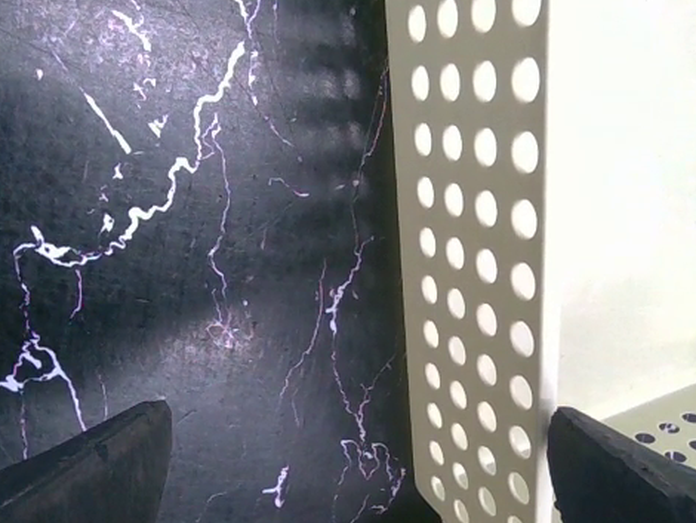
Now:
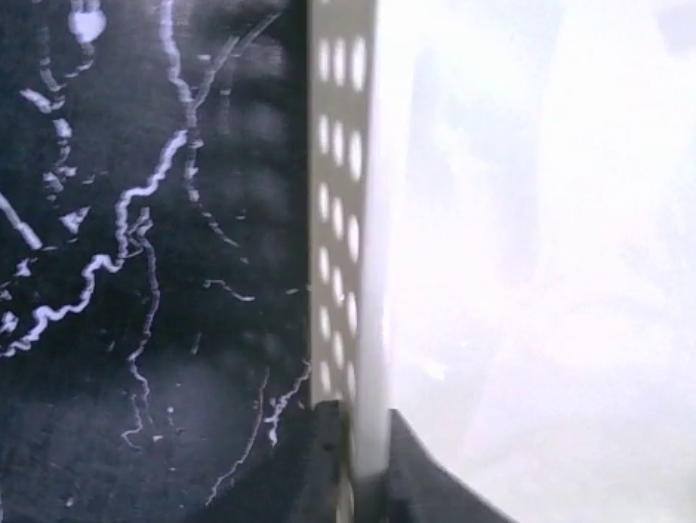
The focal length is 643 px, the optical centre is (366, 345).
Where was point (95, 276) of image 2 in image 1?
[176, 177]
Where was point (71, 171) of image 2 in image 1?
[153, 81]
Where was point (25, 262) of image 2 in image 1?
[119, 167]
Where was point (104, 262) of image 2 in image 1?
[183, 165]
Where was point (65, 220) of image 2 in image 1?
[150, 126]
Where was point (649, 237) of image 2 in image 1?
[634, 126]
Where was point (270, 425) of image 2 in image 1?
[330, 316]
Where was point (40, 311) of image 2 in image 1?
[132, 212]
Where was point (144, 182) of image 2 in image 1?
[213, 90]
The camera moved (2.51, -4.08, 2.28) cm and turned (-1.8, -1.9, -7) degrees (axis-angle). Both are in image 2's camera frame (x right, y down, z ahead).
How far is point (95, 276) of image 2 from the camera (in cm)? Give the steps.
Same point in image 1: (176, 177)
Lens distortion: small
Without the rotation = (176, 177) rotated by (1.8, 1.9, 7) degrees = (220, 136)
Shift in y = 136 - 276 = -140 px
Pixels from centre = 136 - 345 = -209 px
Depth = (focal length * move down - pixels from centre * move ahead) / shift = (643 * (-4.08) - (-209) * 2.28) / (-140) = (-2623.44 - (-476.52)) / (-140) = -2146.92 / (-140) = 15.3 cm
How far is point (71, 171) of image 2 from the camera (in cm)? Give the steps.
Same point in image 1: (153, 81)
Lens distortion: small
Without the rotation = (153, 81) rotated by (1.8, 1.9, 7) degrees = (209, 37)
Shift in x = 209 - 71 = 138 px
Pixels from centre = 209 - 366 = -157 px
Depth = (focal length * move right - pixels from centre * move ahead) / shift = (643 * 2.51 - (-157) * 2.28) / 138 = (1613.93 - (-357.96)) / 138 = 1971.89 / 138 = 14.3 cm
